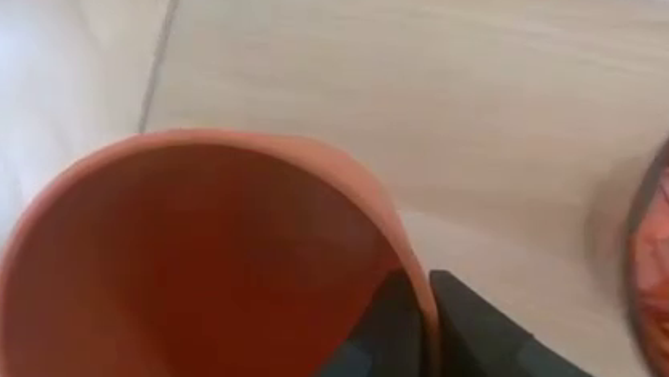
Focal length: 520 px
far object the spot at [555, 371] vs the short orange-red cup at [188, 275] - the short orange-red cup at [188, 275]
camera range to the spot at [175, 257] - 128 mm
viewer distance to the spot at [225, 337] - 136 mm
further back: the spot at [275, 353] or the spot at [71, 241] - the spot at [275, 353]
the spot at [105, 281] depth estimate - 118 mm
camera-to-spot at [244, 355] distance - 136 mm
